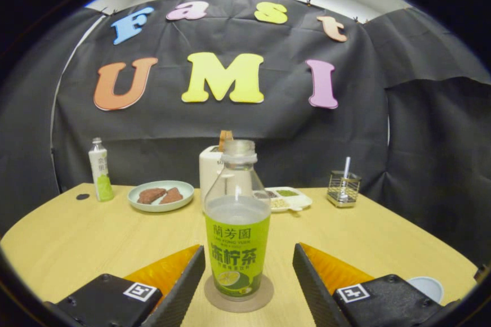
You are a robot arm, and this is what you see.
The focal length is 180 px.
<question>Width of the small bottle at column 237, row 204 please. A rough figure will do.</question>
<answer>~0.06 m</answer>
<question>Estimate the real-world distance between the round coaster at column 249, row 305 and the small bottle at column 237, row 204. A rough figure will do.</question>
<answer>~0.16 m</answer>
<question>The small bottle at column 237, row 204 is how far from the camera? A rough figure will do.</question>
<answer>~0.15 m</answer>
